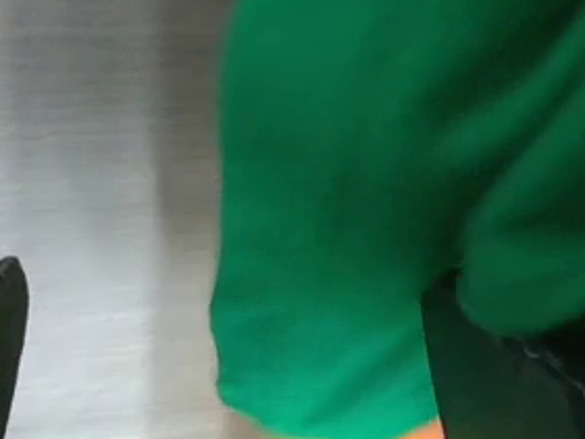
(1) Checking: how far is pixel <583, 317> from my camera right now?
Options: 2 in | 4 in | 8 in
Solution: 4 in
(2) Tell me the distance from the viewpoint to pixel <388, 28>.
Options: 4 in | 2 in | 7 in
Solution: 4 in
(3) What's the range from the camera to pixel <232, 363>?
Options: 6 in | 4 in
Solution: 6 in
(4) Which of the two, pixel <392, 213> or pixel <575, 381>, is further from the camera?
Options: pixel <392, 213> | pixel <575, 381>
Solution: pixel <392, 213>
